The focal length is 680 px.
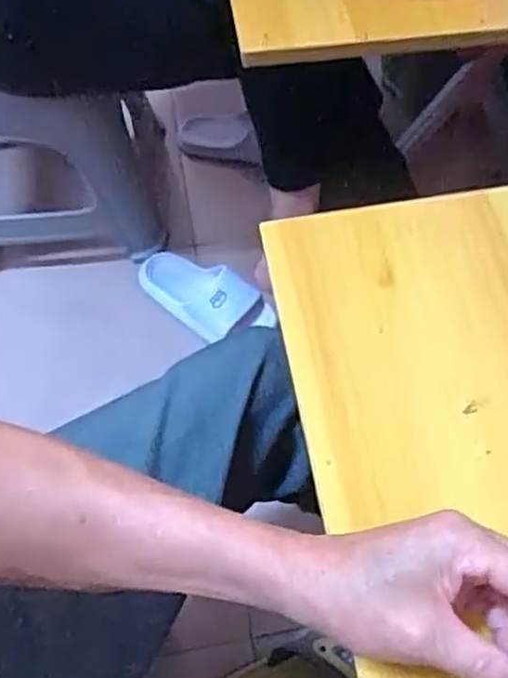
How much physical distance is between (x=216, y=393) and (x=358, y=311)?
178mm

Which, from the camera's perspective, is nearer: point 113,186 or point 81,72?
point 81,72

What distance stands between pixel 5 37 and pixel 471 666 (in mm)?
801

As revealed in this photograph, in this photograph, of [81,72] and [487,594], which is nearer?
[487,594]

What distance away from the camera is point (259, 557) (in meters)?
0.332

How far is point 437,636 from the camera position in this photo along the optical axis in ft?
0.961

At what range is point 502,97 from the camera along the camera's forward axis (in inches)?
33.30

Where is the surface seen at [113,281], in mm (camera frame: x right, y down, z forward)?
(-215, -85, 1125)

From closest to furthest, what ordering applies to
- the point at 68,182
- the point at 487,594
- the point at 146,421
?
1. the point at 487,594
2. the point at 146,421
3. the point at 68,182

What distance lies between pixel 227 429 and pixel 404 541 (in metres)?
0.296

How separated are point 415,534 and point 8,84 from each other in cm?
77.0

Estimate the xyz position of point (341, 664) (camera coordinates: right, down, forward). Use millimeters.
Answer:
(99, 372, 742)

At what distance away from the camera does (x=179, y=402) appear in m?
0.590

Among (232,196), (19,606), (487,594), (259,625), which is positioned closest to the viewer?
(487,594)

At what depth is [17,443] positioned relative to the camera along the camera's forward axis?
0.372 meters

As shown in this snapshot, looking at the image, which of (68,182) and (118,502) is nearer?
(118,502)

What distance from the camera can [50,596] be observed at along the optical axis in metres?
0.494

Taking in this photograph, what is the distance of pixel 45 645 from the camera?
1.608ft

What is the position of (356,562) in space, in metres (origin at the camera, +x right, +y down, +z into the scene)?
(0.049, 0.107, 0.315)

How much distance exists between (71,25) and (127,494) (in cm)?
62.6

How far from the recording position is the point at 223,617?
2.429 ft

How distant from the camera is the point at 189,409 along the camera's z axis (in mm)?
589

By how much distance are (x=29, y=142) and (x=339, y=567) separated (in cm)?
77.2
